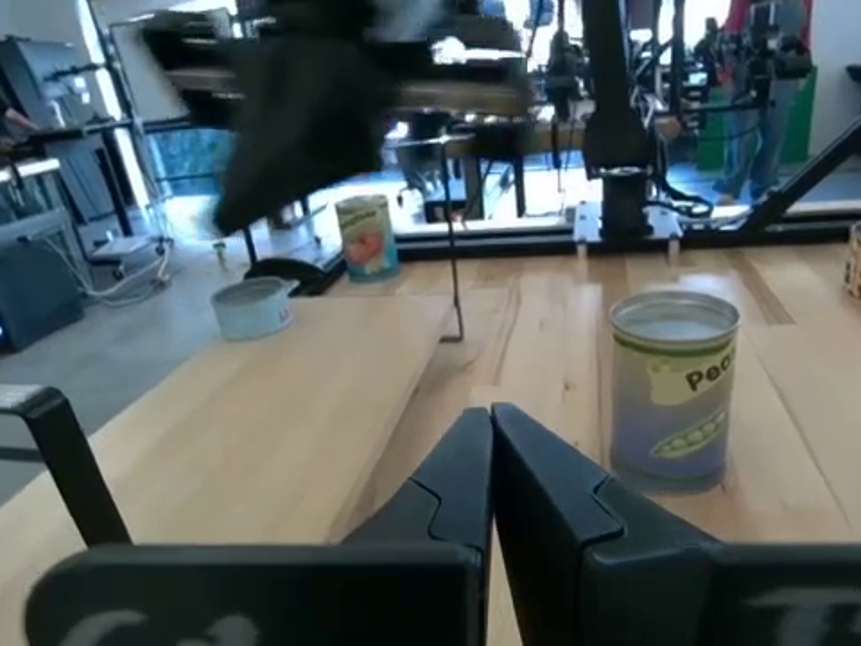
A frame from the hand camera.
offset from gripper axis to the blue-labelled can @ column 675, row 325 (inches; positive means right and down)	+5, +2
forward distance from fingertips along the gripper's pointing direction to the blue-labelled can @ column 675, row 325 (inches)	8
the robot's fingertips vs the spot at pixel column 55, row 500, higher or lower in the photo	higher
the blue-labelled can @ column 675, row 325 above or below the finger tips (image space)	above
